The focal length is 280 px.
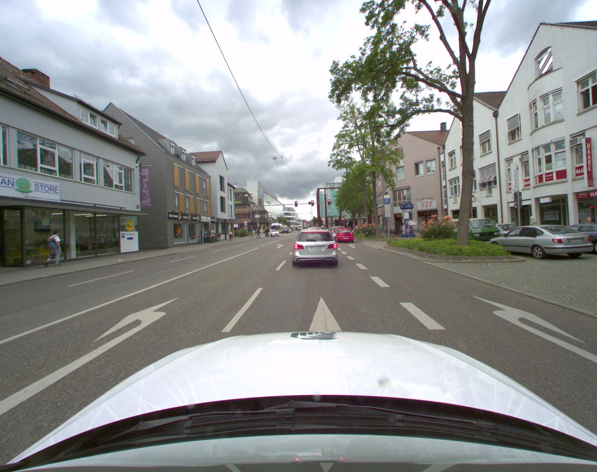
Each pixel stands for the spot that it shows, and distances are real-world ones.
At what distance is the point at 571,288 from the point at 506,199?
2265cm

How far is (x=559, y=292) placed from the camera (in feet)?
19.3

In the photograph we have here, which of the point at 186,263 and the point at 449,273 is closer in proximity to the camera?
the point at 449,273

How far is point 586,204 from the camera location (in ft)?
74.0

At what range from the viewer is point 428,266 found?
10.4 m

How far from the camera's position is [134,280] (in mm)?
8922

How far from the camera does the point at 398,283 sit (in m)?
7.39

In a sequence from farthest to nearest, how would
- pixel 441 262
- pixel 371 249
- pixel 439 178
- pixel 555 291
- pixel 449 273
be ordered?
pixel 439 178
pixel 371 249
pixel 441 262
pixel 449 273
pixel 555 291

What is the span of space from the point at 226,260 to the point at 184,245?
18471 mm

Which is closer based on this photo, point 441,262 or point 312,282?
point 312,282

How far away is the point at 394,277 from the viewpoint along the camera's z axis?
8132 millimetres

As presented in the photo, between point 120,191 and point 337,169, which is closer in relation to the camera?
point 120,191

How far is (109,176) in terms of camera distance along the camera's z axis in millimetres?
22358

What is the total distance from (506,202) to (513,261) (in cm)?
1773

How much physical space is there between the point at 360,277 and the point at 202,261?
28.1ft

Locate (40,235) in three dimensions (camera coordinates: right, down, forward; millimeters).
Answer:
(-17687, -37, 19829)

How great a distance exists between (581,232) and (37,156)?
83.0 feet

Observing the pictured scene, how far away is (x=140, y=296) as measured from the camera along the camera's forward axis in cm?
653

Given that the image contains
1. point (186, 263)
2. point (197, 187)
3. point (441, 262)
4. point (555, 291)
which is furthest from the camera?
point (197, 187)

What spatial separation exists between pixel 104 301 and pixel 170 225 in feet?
74.3

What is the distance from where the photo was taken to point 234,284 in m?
7.63

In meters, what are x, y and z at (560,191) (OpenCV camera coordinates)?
(18.38, -3.06, 18.64)

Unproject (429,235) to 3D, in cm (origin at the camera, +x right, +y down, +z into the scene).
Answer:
(718, -2, 1494)
